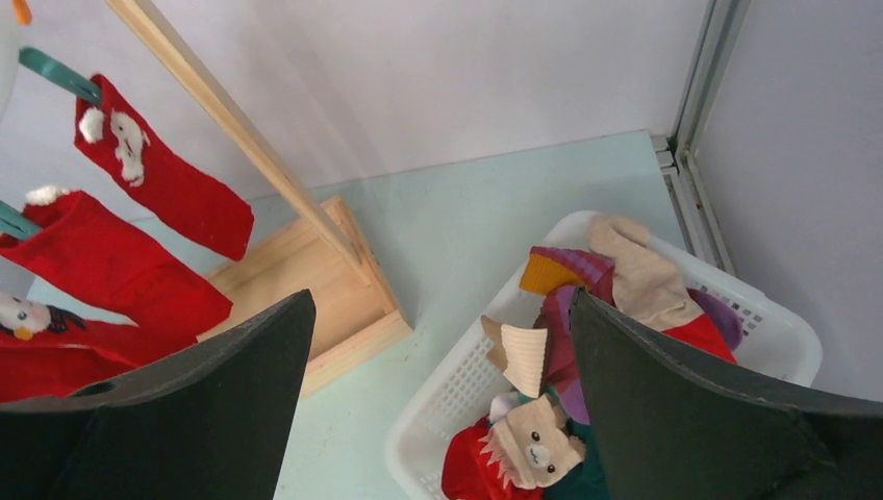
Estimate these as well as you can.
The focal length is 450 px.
- range to the teal clothespin near <34, 59>: 0.309 m.
- measured fingertip distance to the basket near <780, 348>: 0.402 m.
- the teal clothespin near <34, 59> left or right of hand: Left.
